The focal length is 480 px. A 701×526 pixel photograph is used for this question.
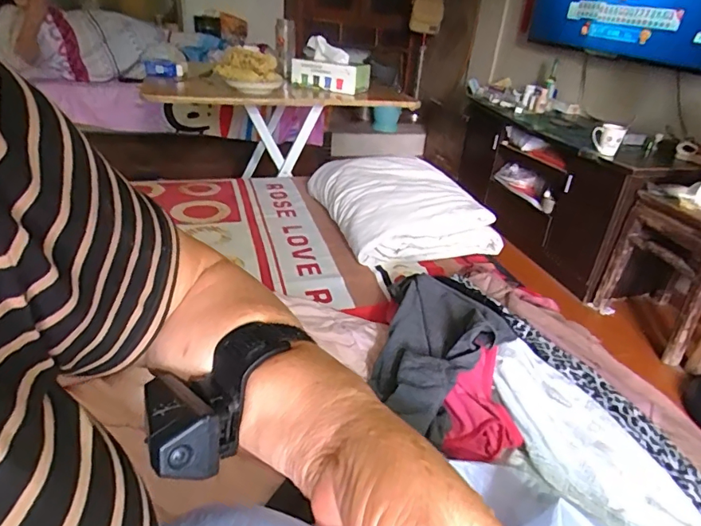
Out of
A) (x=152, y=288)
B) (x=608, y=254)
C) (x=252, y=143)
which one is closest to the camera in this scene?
(x=152, y=288)

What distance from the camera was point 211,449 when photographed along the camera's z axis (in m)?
0.24

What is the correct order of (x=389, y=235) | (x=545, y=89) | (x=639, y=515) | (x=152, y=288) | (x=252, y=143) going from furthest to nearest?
(x=252, y=143) > (x=545, y=89) > (x=389, y=235) > (x=639, y=515) > (x=152, y=288)

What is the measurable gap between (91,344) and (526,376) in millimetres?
616

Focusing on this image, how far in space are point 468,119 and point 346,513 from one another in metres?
2.77

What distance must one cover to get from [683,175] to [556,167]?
1.793 ft

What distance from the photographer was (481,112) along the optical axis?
2606 mm

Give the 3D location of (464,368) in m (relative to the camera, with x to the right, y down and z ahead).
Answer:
(0.170, 0.158, 0.709)

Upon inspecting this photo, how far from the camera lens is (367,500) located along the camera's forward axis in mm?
175

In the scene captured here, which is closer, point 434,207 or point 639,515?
point 639,515

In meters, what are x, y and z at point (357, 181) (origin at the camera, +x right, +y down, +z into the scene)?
(0.020, -0.224, 1.317)

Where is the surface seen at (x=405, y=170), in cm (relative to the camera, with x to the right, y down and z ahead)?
(15.9, -26.2, 136.0)

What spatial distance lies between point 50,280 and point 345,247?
988 mm

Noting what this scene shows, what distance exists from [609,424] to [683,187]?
58.98 inches

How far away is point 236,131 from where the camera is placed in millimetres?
2734

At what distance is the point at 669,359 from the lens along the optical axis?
5.721 ft

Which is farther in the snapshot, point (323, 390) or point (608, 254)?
point (608, 254)

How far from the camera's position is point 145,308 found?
0.923ft

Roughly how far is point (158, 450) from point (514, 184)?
98.37 inches

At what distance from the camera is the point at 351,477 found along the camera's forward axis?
0.19 metres

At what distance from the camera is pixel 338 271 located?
1.10 metres

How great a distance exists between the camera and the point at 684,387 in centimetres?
168.4

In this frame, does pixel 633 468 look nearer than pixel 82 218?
No
